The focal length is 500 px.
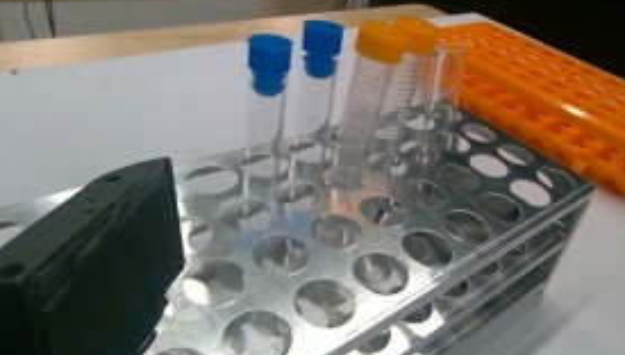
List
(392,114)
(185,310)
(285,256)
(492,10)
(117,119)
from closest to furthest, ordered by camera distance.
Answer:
(185,310) < (285,256) < (392,114) < (117,119) < (492,10)

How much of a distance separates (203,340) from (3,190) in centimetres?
20.4

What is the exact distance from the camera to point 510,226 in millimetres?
192

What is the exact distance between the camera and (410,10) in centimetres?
75.0

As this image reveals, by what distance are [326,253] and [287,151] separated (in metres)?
0.063

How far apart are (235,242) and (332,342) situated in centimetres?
4.8

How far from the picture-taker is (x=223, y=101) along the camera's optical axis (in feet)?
1.309

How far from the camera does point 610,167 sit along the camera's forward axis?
13.81 inches

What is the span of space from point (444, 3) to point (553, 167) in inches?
56.43

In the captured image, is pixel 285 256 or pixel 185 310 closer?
pixel 185 310

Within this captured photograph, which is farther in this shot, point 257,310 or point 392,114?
point 392,114

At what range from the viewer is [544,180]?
0.223m

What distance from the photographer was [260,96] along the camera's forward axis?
0.619 feet

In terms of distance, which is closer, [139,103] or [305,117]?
[305,117]

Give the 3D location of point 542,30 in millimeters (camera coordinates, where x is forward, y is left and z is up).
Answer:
(1255, -617, 395)

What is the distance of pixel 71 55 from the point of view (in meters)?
0.474

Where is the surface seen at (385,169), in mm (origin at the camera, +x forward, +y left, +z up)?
(214, -32, 3)

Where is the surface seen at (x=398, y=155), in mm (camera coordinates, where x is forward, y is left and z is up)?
(223, -40, 10)

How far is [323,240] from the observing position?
174mm

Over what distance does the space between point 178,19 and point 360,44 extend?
68.55 inches

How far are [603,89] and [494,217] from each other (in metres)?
0.293

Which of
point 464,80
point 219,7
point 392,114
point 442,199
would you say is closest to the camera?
point 442,199

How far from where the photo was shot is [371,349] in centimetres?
16.8
